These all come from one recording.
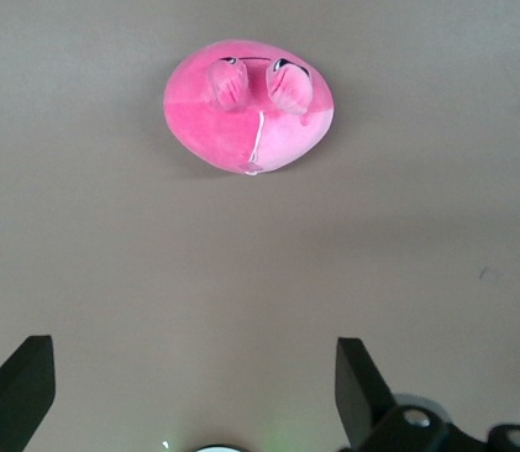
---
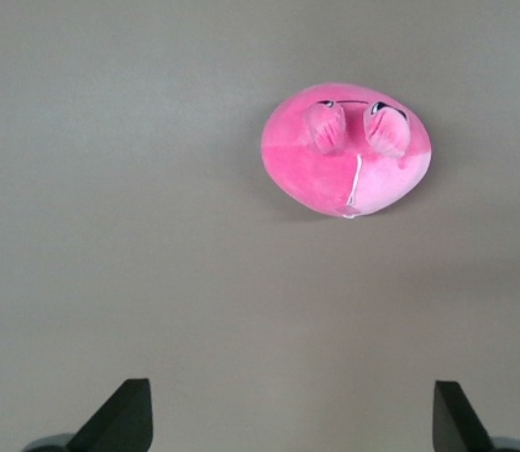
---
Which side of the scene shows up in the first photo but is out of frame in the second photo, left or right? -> right
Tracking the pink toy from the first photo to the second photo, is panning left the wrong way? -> yes
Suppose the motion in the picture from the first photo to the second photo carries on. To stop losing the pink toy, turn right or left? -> right
